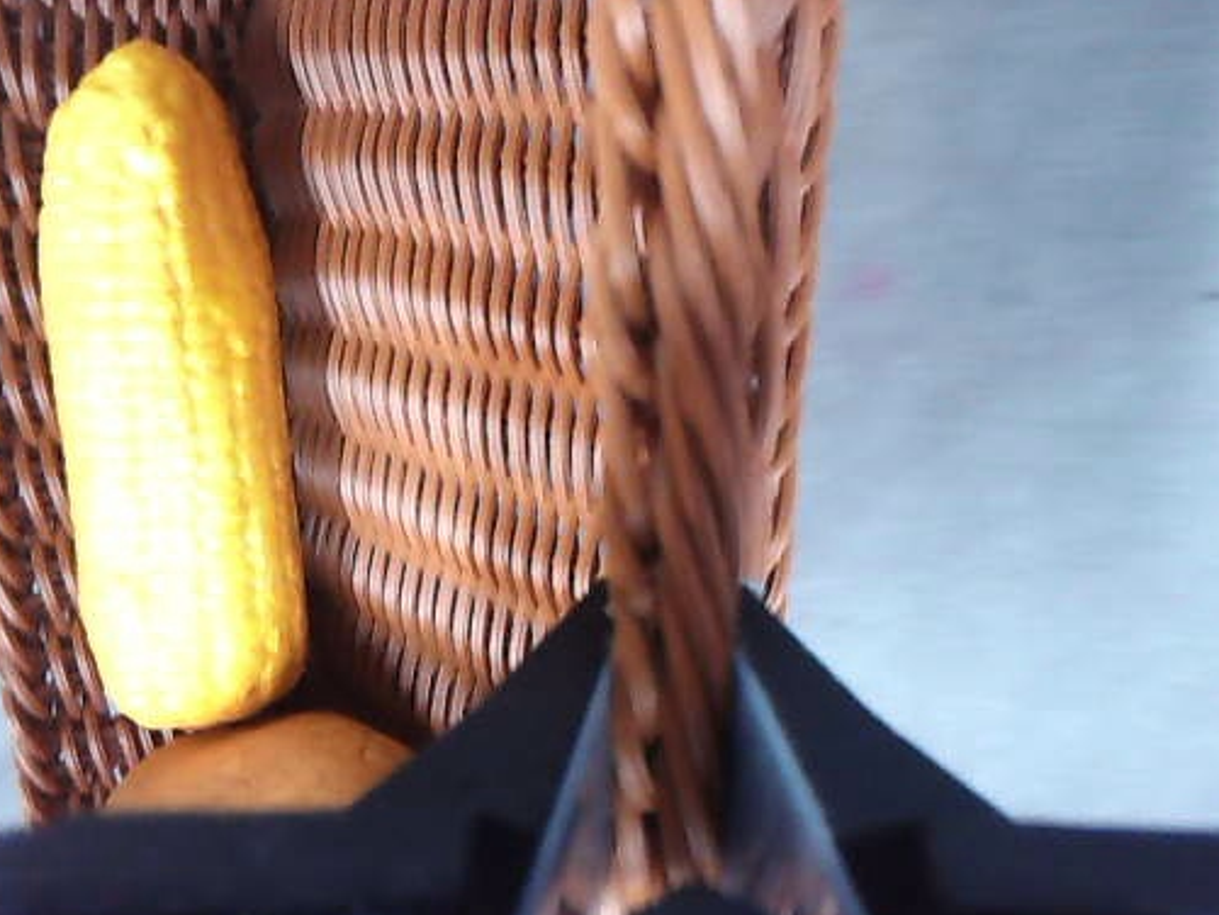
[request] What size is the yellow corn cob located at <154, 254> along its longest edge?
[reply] About 135 mm.
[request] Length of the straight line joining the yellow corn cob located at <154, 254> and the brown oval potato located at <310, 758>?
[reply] About 101 mm.
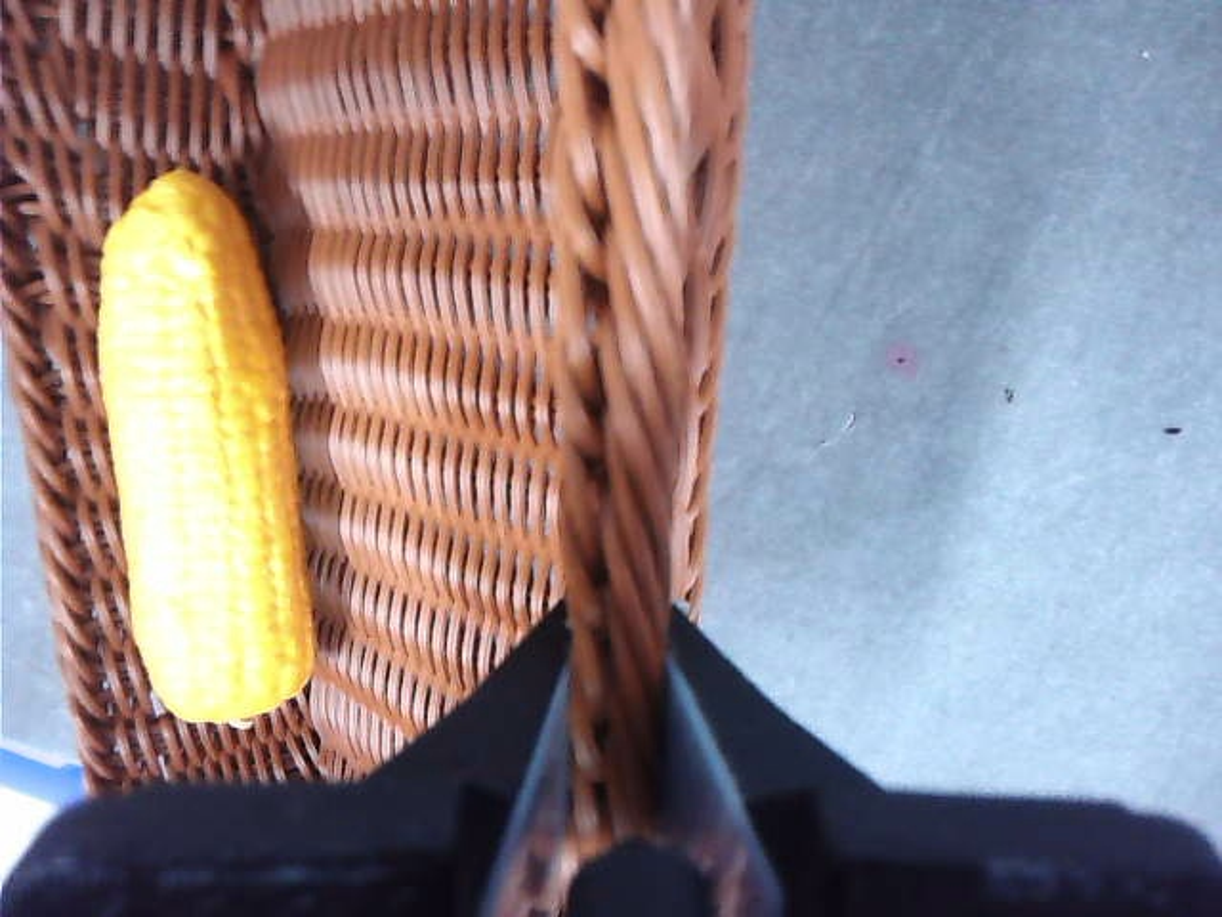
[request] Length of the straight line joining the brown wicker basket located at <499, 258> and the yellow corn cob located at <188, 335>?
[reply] About 84 mm.
